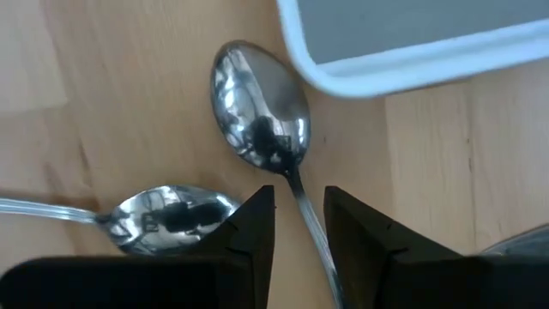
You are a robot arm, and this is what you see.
Operator: How far should the hand move laterally to line up with the spoon located at x=258, y=95?
Robot: Left 17mm
Operator: How far ahead of the fingertips, in the direction they point, is the spoon located at x=258, y=95?
Robot: About 23mm
Operator: In the wrist cam, what up/down offset separates the end effector's pointing axis from the spoon located at x=258, y=95?
Robot: Up 38mm
